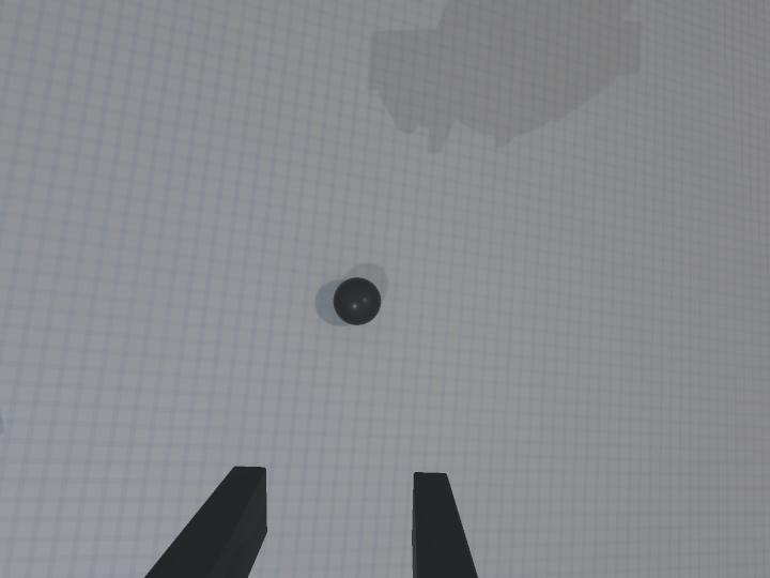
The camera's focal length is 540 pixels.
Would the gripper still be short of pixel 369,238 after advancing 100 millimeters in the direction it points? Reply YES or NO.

YES

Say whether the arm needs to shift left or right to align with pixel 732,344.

Right

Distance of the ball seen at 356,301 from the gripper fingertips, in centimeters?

21.3 centimeters

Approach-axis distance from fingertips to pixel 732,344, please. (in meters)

0.342 meters

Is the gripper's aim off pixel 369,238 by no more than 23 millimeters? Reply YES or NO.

NO

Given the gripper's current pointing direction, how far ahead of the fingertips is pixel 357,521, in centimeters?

20.8 centimeters

